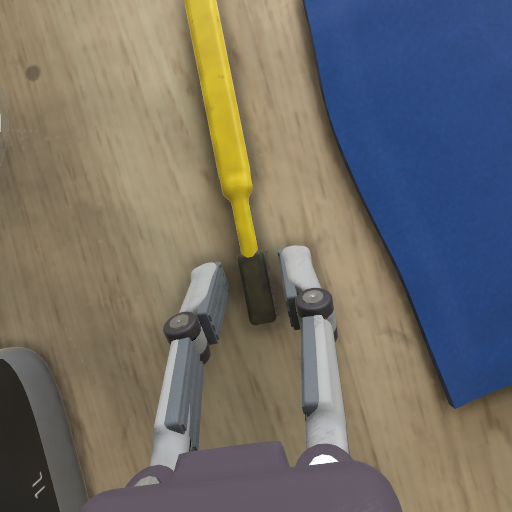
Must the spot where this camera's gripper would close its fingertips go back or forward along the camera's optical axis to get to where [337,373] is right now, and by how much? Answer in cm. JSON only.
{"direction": "back", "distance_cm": 4.6}

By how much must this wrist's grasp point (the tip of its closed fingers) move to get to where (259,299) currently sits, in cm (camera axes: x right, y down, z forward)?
(0.3, 0.5, 0.8)

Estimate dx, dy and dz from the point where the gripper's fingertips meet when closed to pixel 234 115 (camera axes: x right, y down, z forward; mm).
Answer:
(-8, -75, 10)

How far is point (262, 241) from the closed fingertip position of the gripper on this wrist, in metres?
0.03

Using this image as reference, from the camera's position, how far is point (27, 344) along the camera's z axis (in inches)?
6.59

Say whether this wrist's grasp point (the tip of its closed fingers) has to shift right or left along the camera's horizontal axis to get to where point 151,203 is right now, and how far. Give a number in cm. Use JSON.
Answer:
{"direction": "left", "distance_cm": 5.0}

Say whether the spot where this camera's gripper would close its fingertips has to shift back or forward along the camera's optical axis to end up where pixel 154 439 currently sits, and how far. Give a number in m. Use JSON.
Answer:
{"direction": "back", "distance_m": 0.053}

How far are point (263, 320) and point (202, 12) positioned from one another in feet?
0.45

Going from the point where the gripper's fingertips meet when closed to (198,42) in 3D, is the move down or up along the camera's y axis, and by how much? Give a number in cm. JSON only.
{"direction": "up", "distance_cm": 10.7}

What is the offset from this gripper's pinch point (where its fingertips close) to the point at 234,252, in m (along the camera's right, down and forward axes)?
(-0.009, -0.015, 0.026)

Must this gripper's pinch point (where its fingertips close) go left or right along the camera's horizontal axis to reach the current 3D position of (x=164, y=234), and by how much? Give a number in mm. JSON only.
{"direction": "left", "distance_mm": 44}

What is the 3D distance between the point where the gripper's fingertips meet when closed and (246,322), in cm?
3.1

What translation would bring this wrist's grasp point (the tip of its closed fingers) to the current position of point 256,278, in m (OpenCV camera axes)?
(0.002, -0.004, 0.008)

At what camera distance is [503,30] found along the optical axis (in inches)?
5.39

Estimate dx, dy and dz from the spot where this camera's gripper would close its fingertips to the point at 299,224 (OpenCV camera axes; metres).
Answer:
(0.022, -0.029, 0.022)

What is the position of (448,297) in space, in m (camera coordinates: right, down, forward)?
(0.084, 0.018, 0.140)

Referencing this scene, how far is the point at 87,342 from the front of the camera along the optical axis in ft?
0.54

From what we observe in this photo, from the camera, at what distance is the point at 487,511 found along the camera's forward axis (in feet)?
0.47
